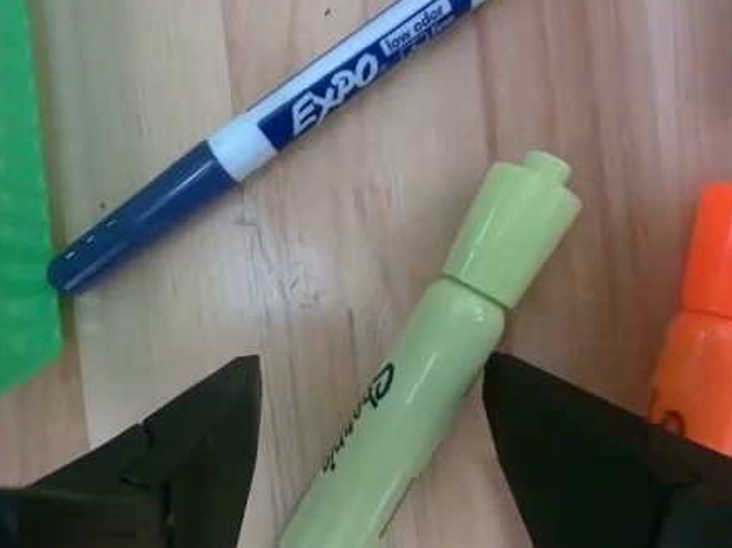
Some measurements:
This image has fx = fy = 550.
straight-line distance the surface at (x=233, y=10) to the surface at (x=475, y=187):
6.7 cm
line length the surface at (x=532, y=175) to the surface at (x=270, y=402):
7.1 cm
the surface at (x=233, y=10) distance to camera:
12.1 cm
